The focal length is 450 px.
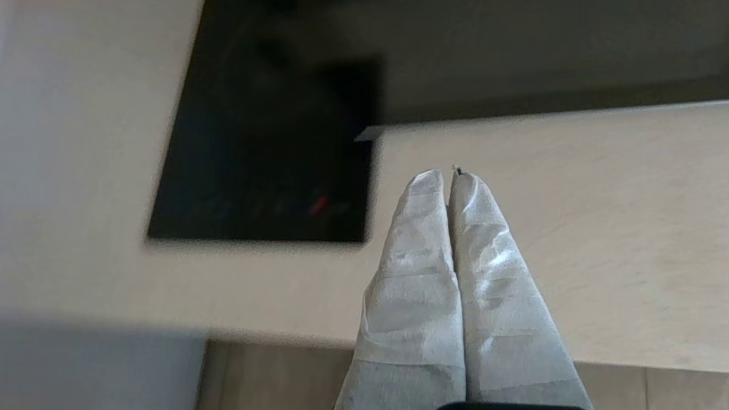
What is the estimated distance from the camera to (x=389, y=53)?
37.9 cm

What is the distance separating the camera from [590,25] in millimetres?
312

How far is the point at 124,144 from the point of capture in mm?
677

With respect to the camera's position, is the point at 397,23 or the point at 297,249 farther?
the point at 297,249

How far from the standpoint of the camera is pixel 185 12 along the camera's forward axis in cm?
69.4

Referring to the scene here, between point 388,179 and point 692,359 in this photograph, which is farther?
point 388,179

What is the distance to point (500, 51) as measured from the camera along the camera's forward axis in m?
0.355

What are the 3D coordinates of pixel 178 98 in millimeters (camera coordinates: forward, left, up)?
(650, 256, 147)

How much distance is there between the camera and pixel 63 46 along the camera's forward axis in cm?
81.4

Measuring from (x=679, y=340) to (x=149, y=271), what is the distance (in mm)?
579

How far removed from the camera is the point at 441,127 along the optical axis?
1.513 ft

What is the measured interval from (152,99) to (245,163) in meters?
0.218

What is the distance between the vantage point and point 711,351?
0.319 m

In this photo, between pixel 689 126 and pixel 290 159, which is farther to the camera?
pixel 290 159

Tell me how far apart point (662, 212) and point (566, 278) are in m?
0.095

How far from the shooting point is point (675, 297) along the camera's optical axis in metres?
0.337

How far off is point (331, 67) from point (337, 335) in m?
0.258

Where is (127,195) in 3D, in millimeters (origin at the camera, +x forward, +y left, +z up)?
(646, 323, 12)

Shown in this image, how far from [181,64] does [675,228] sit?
2.102 ft

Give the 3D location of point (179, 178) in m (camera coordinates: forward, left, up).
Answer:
(0.609, 0.239, 0.034)

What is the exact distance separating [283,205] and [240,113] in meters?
0.148
